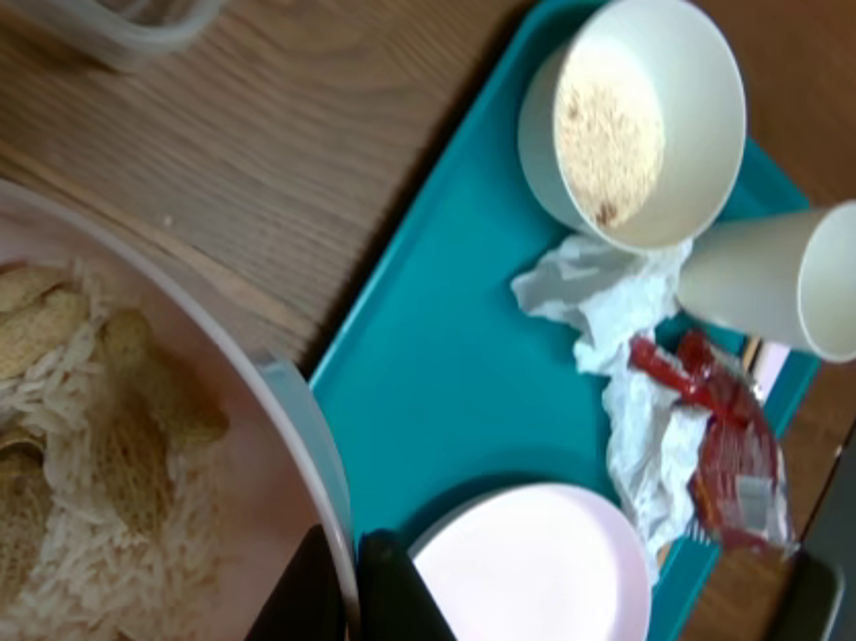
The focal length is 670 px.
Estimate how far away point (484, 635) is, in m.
0.376
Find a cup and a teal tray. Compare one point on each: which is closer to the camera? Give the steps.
Cup: pixel (789, 279), depth ≈ 31.1 cm
Teal tray: pixel (457, 400), depth ≈ 34.7 cm
Depths: 31.1 < 34.7
Closer to the camera: cup
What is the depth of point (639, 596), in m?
0.392
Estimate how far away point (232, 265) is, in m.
0.297
